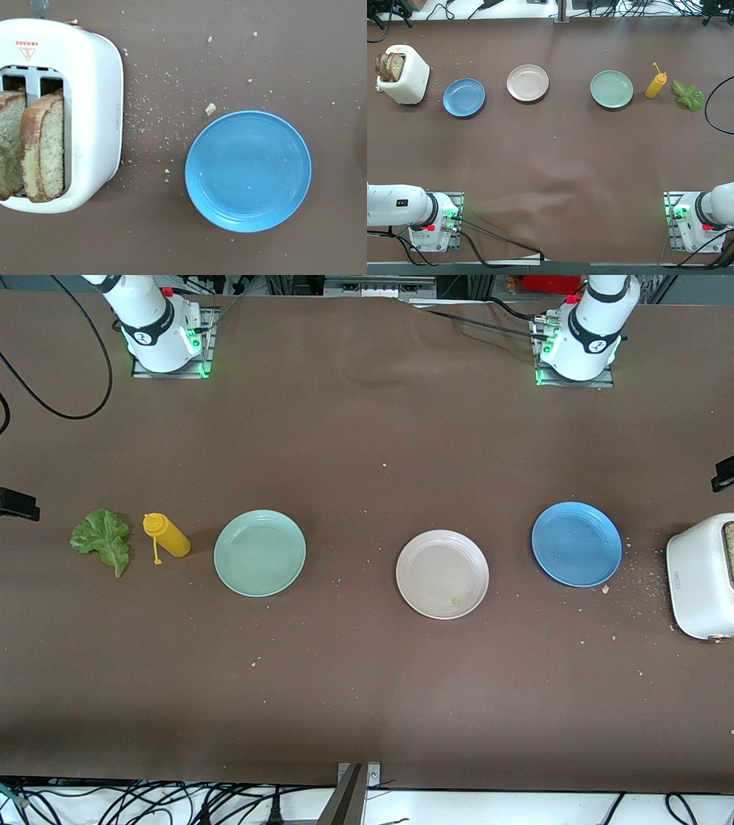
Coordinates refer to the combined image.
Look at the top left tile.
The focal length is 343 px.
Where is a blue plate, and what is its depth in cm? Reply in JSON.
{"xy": [248, 172], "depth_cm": 55.5}
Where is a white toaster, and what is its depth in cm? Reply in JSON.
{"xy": [93, 89], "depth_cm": 38.6}
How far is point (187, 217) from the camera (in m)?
0.577
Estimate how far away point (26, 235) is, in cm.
58.2
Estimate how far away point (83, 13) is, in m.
0.506
